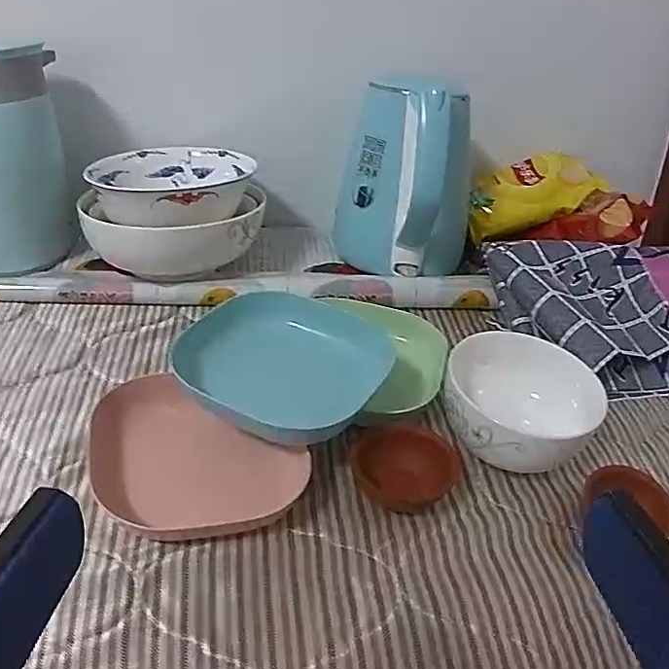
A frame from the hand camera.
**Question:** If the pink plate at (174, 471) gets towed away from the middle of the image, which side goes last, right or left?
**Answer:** right

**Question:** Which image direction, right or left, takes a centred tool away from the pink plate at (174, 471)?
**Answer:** right

